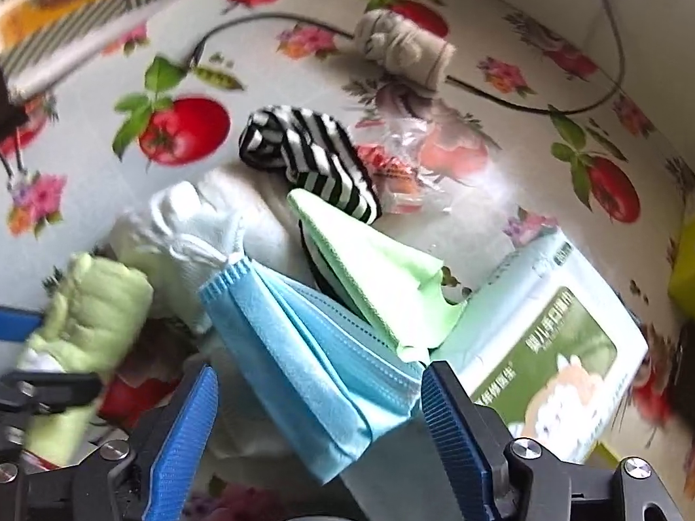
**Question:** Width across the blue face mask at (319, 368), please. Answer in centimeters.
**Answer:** 4.5 cm

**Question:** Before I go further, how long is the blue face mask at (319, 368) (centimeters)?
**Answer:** 8.0 cm

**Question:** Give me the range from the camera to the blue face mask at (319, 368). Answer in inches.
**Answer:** 5.2 in

